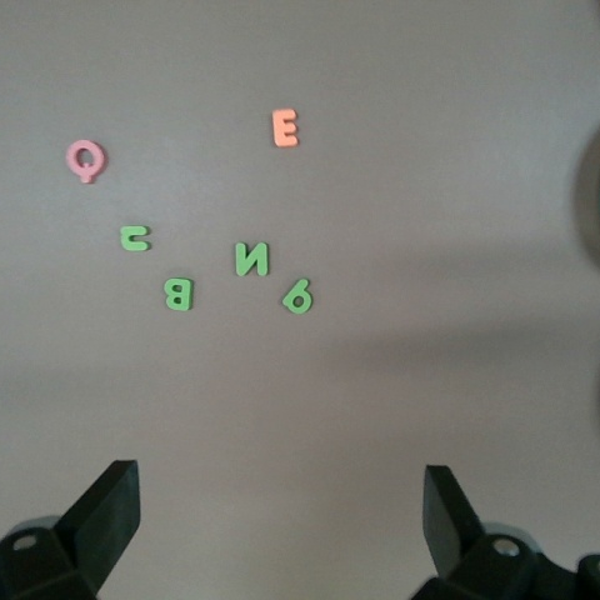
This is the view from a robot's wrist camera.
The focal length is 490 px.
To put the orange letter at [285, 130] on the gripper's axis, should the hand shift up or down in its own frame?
Up.
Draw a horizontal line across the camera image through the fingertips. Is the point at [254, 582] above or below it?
Below.
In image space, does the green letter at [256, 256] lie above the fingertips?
Yes.
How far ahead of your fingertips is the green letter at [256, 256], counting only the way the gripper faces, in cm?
30.9 cm.
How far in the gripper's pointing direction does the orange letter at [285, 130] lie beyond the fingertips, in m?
0.299 m.
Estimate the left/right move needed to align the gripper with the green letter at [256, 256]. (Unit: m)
Left 0.044 m.
